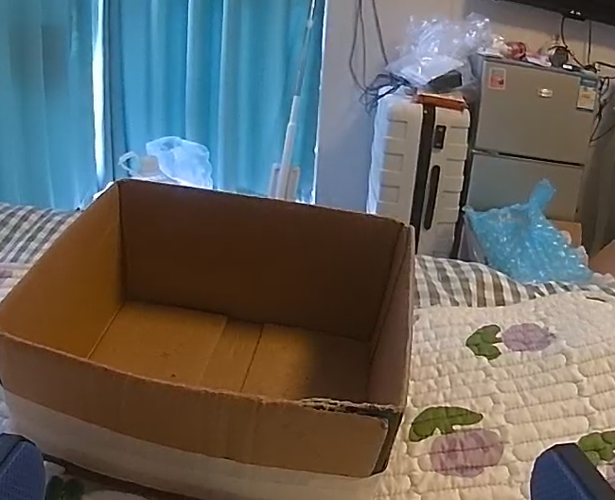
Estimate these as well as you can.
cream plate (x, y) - No cream plate in this image
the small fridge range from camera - 1.78m
